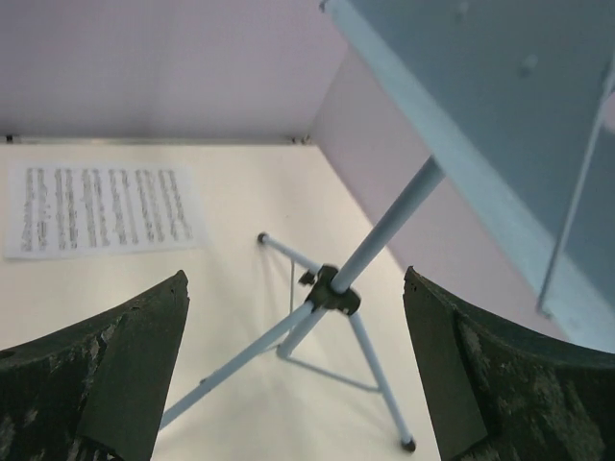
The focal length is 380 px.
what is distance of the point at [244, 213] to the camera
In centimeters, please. About 75.3 centimeters.
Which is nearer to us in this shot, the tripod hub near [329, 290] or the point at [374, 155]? The tripod hub near [329, 290].
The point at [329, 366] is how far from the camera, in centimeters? About 61.3 centimeters.
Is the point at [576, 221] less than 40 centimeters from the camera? Yes.
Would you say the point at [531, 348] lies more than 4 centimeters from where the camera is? Yes.
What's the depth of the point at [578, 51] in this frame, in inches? About 6.4 inches.
